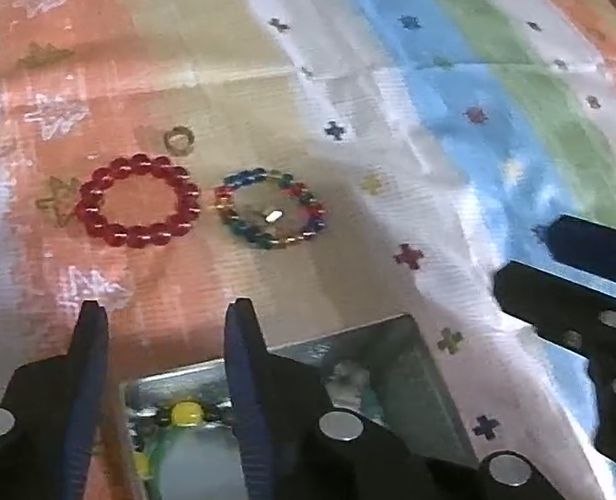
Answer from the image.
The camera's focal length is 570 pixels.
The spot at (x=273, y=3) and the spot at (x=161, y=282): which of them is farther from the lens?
The farther one is the spot at (x=273, y=3).
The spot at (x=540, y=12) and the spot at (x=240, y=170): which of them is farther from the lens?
The farther one is the spot at (x=540, y=12).
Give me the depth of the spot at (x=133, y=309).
Somewhere near 29.1 centimeters.
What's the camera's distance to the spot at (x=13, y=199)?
It's about 29.6 centimeters away.
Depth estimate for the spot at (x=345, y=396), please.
Roughly 29.0 centimeters.
